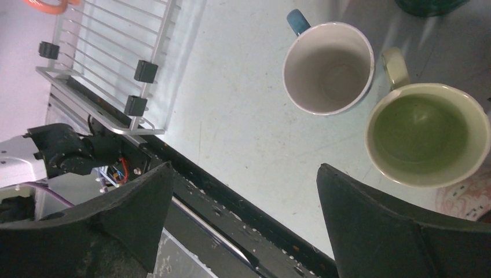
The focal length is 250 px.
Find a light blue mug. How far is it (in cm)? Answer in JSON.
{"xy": [327, 67], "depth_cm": 30.2}
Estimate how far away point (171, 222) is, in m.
0.472
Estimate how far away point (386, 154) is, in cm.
27.6
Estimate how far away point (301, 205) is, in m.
0.351
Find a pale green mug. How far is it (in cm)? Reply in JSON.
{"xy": [425, 134], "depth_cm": 27.2}
